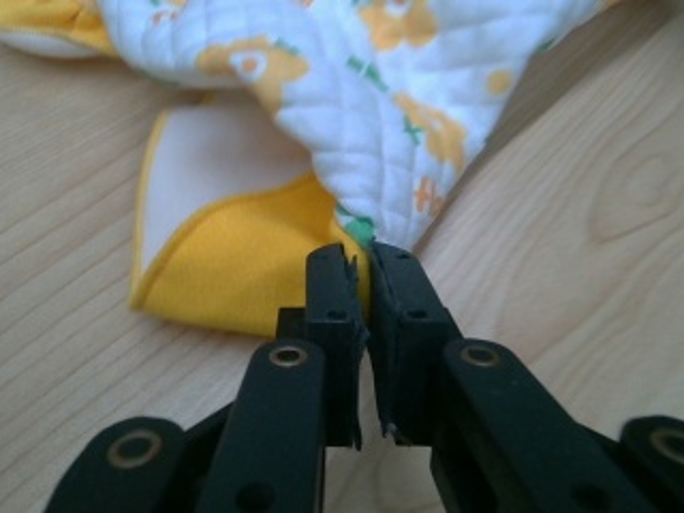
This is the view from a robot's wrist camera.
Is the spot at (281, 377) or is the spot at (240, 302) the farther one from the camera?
the spot at (240, 302)

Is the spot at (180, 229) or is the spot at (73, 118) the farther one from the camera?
the spot at (73, 118)

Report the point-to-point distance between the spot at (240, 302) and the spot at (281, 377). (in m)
0.041 m

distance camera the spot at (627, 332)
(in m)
0.131 m

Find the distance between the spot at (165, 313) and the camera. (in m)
0.122 m

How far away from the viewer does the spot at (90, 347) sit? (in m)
0.122 m

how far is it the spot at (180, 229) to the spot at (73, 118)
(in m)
0.085 m

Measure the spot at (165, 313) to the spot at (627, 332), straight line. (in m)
0.125 m

